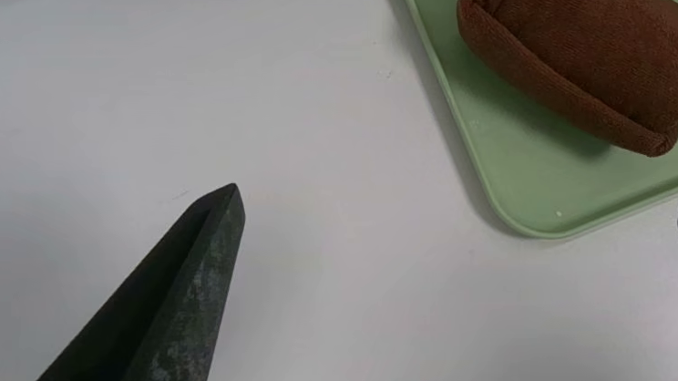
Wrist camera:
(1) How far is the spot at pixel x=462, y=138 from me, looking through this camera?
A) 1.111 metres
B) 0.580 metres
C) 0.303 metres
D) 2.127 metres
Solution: C
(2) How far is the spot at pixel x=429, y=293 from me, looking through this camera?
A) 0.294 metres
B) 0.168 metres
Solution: A
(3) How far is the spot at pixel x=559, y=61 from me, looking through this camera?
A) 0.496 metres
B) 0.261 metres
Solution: B
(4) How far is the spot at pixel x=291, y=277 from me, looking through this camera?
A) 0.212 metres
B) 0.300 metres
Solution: B
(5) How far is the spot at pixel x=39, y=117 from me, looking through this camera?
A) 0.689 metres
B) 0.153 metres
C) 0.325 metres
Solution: C
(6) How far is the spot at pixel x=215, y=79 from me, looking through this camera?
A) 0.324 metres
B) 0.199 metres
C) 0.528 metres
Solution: A
